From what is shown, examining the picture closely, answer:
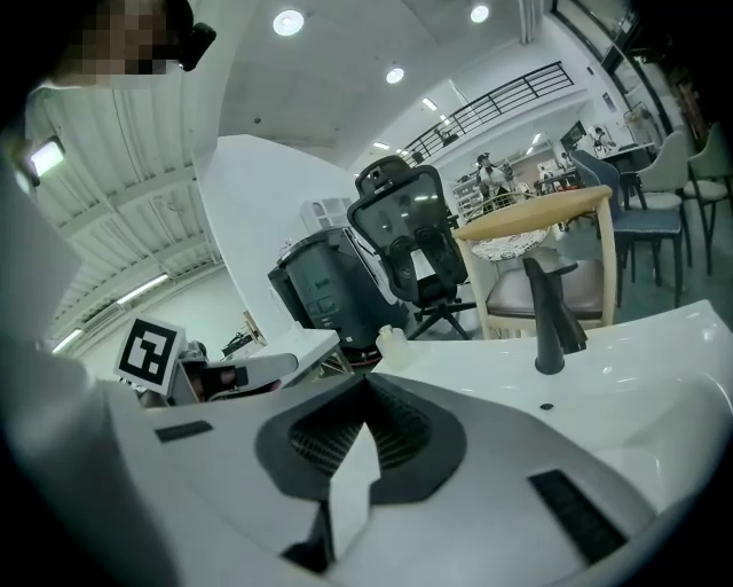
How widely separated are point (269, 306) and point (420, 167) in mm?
1359

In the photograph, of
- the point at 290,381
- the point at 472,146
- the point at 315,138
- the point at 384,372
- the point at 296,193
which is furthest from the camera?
the point at 315,138

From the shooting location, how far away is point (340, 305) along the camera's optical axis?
1.18 meters

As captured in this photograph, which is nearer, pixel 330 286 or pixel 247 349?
pixel 330 286

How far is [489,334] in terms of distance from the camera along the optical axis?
47.6 centimetres

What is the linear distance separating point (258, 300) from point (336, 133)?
660.0cm

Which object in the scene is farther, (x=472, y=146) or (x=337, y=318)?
(x=472, y=146)

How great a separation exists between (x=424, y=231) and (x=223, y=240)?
1435 millimetres

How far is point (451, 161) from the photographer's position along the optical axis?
3954 mm

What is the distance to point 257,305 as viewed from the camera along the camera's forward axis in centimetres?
119.6

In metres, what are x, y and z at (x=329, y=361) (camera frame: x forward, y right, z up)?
(0.906, -0.206, -0.402)

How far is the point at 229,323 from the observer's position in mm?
3417

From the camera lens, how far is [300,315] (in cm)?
157.8

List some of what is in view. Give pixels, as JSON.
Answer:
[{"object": "black faucet", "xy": [550, 315]}]

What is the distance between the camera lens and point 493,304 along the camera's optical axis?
474 millimetres

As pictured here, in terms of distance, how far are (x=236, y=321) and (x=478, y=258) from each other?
4.67 metres

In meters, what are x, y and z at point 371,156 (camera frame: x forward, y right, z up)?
(5.111, 0.179, 4.583)

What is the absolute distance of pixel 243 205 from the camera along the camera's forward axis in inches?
73.40
